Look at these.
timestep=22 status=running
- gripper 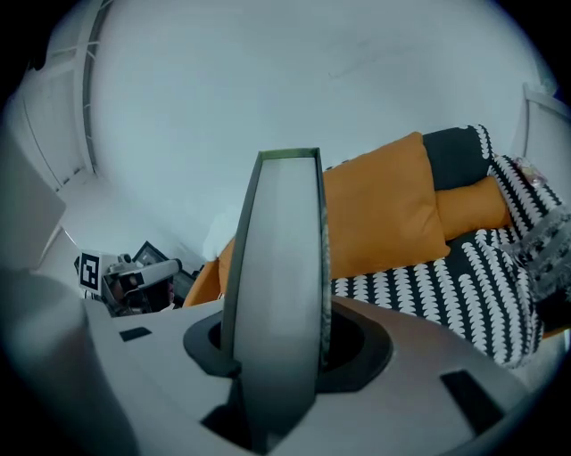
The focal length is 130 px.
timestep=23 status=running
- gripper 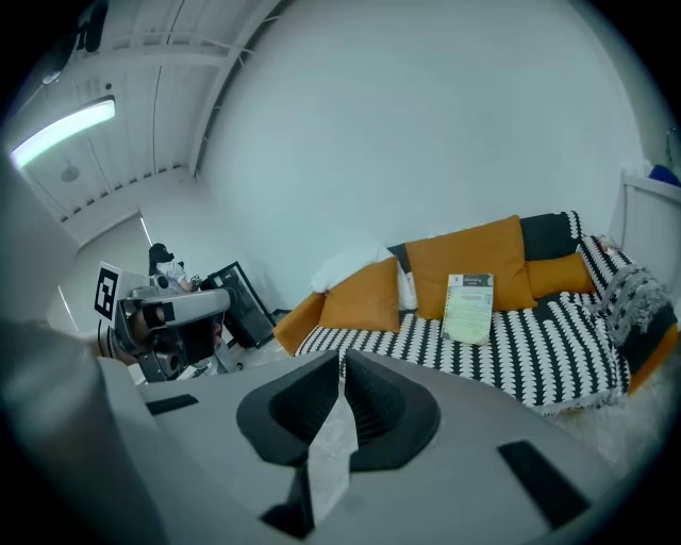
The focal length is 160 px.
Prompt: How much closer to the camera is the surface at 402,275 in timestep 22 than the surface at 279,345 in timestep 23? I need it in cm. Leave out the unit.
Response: 133.9

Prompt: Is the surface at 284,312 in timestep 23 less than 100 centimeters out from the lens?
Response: No.

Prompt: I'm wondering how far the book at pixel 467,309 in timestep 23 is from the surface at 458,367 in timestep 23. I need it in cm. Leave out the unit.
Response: 20.6

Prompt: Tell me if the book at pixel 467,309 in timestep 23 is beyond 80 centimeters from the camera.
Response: No.

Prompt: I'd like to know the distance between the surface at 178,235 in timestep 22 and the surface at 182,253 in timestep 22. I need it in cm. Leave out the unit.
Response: 73.1

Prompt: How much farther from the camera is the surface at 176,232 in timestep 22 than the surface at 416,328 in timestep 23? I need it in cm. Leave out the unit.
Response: 78.9

